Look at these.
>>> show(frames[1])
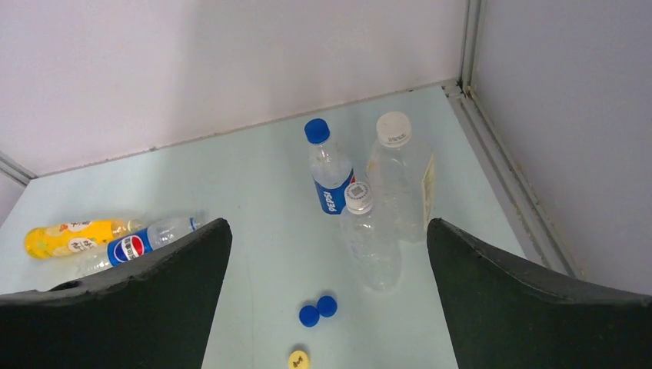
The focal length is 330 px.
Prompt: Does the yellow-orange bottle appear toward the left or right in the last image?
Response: left

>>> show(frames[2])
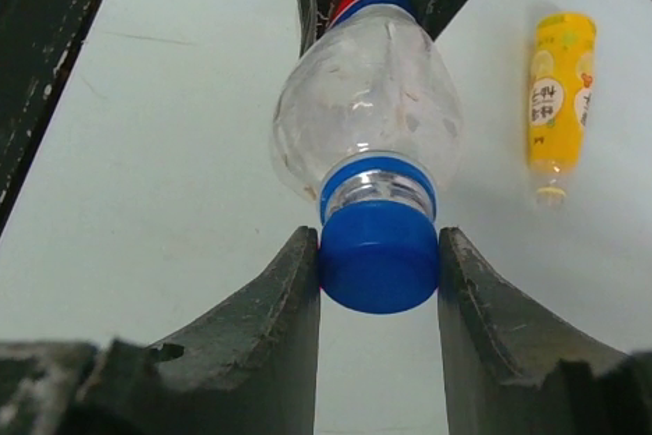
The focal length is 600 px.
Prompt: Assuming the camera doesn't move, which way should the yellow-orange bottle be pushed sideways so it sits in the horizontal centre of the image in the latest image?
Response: left

